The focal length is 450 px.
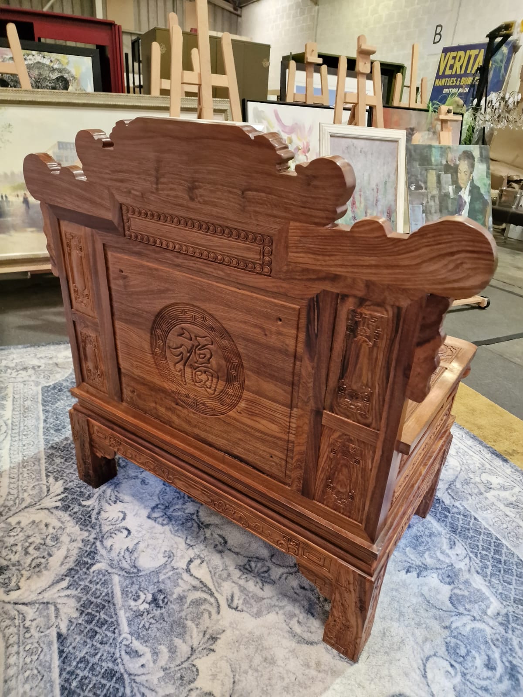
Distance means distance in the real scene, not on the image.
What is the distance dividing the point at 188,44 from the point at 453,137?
243 cm

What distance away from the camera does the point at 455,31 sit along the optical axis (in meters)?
5.39

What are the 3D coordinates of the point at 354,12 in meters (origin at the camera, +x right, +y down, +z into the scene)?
(1.40, -5.06, 6.80)

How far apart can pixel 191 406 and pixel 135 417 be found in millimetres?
224

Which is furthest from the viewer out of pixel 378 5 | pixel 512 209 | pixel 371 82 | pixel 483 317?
pixel 378 5

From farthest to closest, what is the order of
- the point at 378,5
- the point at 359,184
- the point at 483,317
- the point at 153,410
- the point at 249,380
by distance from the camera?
the point at 378,5
the point at 483,317
the point at 359,184
the point at 153,410
the point at 249,380

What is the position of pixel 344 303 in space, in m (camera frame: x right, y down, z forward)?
(0.15, -0.08, 0.80)

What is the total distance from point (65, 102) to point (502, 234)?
16.8 feet

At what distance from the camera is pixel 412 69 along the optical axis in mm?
3475

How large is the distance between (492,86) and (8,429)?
6.00 metres

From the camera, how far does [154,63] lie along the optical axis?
289cm

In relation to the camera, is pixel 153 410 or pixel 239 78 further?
pixel 239 78

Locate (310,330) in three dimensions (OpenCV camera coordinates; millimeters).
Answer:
(92, -34, 851)

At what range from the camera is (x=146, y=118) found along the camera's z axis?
0.89 meters

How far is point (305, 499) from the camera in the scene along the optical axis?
3.34 ft

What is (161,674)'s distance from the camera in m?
1.00

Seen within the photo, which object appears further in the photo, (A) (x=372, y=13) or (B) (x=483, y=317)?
(A) (x=372, y=13)

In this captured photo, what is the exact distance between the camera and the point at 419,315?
2.38ft

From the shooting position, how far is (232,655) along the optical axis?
3.42 ft

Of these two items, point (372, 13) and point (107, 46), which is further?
point (372, 13)

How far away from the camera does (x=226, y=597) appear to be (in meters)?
1.17

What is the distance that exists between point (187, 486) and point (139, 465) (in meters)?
0.20

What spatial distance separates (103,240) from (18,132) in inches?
75.3
